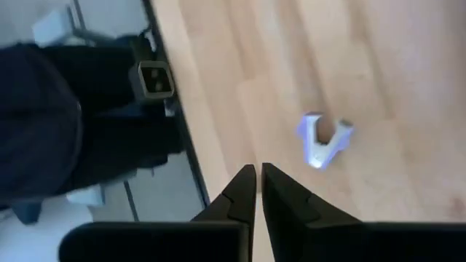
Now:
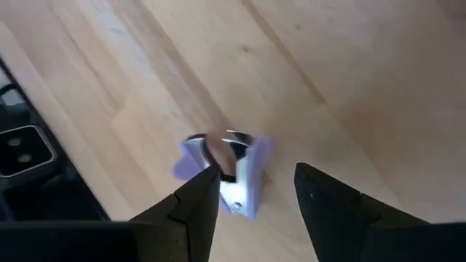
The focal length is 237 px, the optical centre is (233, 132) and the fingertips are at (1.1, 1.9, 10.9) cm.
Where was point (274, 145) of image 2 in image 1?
[356, 130]
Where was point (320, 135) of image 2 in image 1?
[384, 133]
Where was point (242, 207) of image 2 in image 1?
[319, 161]
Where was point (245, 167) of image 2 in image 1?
[337, 138]
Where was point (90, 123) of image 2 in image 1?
[216, 80]
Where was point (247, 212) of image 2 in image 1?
[323, 164]
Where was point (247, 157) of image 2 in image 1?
[345, 133]
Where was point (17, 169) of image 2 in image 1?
[153, 92]
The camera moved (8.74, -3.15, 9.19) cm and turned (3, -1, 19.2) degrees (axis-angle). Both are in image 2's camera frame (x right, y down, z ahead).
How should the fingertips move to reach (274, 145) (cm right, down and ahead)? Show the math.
Match in image 1: (356, 130)
Lens distortion: small
Corrected for the turn = (356, 130) rotated by (-3, 1, -19.2) degrees = (355, 101)
Disparity in x = 355 - 274 = 81 px
Pixels from centre = 355 - 233 = 122 px
Depth = (focal length · move right - pixels from centre · move ahead) / disparity = (237 · 8.74 - 122 · 9.19) / 81 = (2071.38 - 1121.18) / 81 = 950.2 / 81 = 11.7 cm
Right of the camera = (x - centre x) · depth / focal length = (274 - 233) · 11.7 / 237 = 2.0 cm
Down from the camera = (y - centre y) · depth / focal length = (145 - 132) · 11.7 / 237 = 0.6 cm
From the fingertips = (right, down, depth) - fingertips = (2.0, 0.6, 11.7) - (1.1, 1.9, 10.9) = (0.9, -1.3, 0.8) cm
Is that point where the fingertips would close? maybe
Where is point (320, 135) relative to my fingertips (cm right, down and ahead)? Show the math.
Match in image 1: (384, 133)
Lens distortion: small
Corrected for the turn = (384, 133) rotated by (-3, 1, -19.2) degrees = (383, 94)
Disparity in x = 383 - 320 = 63 px
Pixels from centre = 383 - 233 = 150 px
Depth = (focal length · move right - pixels from centre · move ahead) / disparity = (237 · 8.74 - 150 · 9.19) / 63 = (2071.38 - 1378.5) / 63 = 692.88 / 63 = 11.0 cm
Right of the camera = (x - centre x) · depth / focal length = (320 - 233) · 11.0 / 237 = 4.0 cm
Down from the camera = (y - centre y) · depth / focal length = (135 - 132) · 11.0 / 237 = 0.1 cm
From the fingertips = (right, down, depth) - fingertips = (4.0, 0.1, 11.0) - (1.1, 1.9, 10.9) = (2.9, -1.8, 0.1) cm
Is that point where the fingertips would close? maybe
